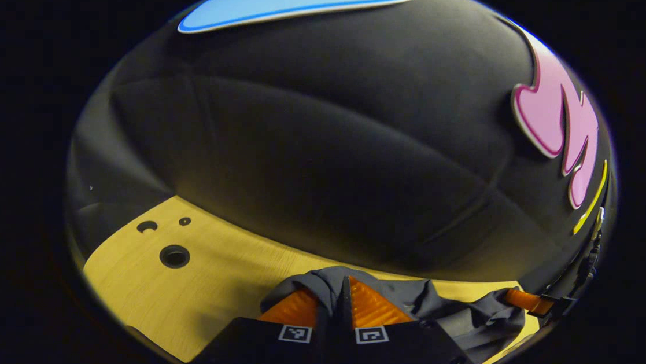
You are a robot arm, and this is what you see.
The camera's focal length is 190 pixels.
Along the camera's viewing axis, pixel (327, 80) is 5 in out.
Along the camera's viewing axis, pixel (301, 95) is 5 in out.
Along the camera's viewing axis, pixel (452, 126) is 4 in out.
Along the camera's viewing axis, pixel (263, 152) is 7 in out.
Along the camera's viewing axis, pixel (315, 171) is 7 in out.
